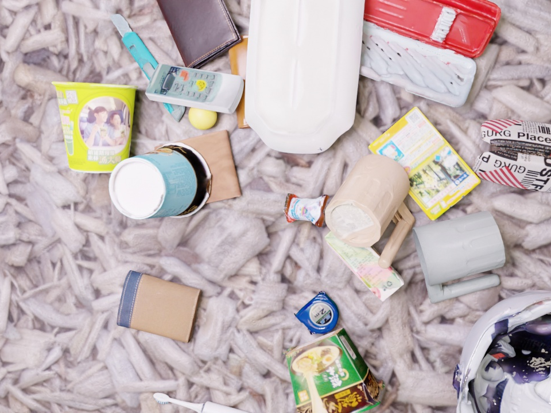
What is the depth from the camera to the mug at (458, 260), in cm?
72.7
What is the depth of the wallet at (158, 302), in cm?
79.2
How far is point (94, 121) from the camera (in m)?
0.693
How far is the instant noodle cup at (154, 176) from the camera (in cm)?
71.7
